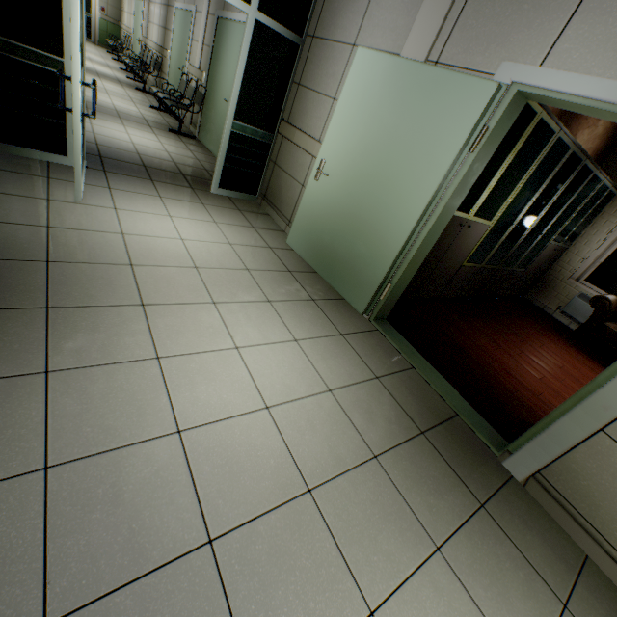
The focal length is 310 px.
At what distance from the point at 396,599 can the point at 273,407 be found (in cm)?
102

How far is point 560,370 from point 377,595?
4013mm

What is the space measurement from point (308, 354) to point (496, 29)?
2636mm

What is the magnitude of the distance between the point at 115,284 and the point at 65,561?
162 cm

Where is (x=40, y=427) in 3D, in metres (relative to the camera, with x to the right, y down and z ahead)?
(-1.14, 0.51, 1.32)

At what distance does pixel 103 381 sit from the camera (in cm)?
158

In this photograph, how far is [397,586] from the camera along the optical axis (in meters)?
1.34

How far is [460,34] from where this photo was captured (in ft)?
7.64

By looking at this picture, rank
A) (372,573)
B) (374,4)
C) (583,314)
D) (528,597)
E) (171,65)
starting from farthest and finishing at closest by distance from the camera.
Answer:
(171,65) > (583,314) > (374,4) > (528,597) > (372,573)

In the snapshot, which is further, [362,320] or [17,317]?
[362,320]

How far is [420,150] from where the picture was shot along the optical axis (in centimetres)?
248

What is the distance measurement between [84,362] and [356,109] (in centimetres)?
298

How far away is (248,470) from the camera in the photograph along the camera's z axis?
4.91ft

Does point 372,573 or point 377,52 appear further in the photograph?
point 377,52

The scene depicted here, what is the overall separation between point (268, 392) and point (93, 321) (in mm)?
1138

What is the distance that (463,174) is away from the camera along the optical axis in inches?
92.6

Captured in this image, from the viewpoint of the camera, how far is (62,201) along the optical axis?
2752mm

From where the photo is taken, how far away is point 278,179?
4.34 m

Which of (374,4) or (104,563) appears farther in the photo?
(374,4)

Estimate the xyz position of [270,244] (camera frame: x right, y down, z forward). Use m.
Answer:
(-0.46, -0.77, 3.71)

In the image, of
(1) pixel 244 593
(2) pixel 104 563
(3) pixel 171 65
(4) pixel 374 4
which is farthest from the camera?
(3) pixel 171 65

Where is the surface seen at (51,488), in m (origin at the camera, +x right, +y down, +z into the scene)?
(-0.98, 0.68, 1.17)

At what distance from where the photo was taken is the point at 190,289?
8.02ft
